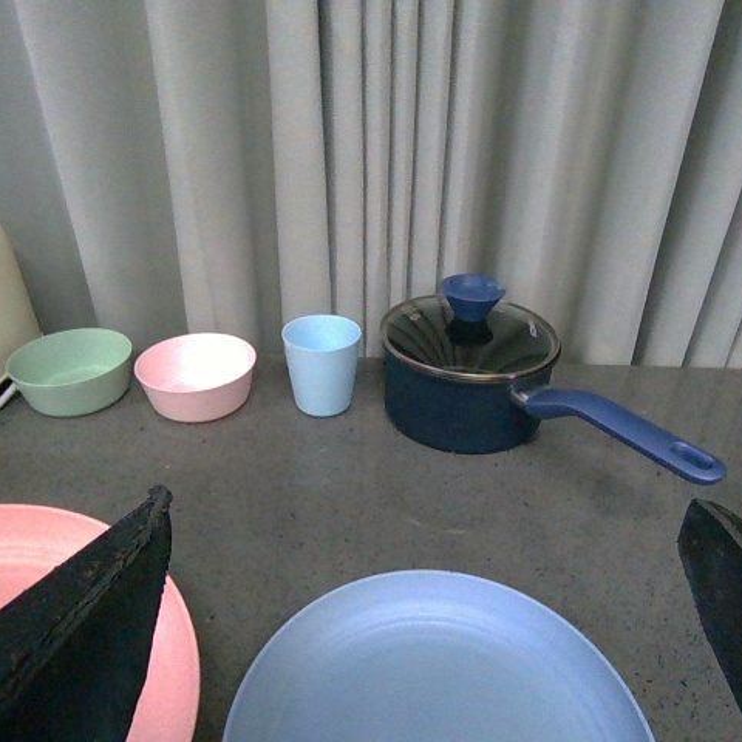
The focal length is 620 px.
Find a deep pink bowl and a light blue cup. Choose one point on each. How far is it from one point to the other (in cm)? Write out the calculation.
Deep pink bowl: at (197, 376), depth ≈ 65.1 cm
Light blue cup: at (323, 364), depth ≈ 57.0 cm
Offset across the image ≈ 14.1 cm
Depth offset = 65.1 − 57.0 = 8.1 cm
Distance = √(offset across the image² + depth offset²) = √(14.1² + 8.1²) = 16.3 cm
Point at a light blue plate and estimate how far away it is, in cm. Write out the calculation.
Pixel: (441, 663)
Edge pixels: (257, 656), (605, 656)
Size in the image = 605 − 257 = 348 px
True size ≈ 19.7 cm
Depth = focal length × true size ÷ size in the image = 620 × 19.7 ÷ 348 = 35.1 cm
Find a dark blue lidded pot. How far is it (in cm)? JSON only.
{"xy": [469, 373], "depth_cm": 51.2}
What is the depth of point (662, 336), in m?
0.699
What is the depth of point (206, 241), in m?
0.629
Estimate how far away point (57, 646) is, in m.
0.069
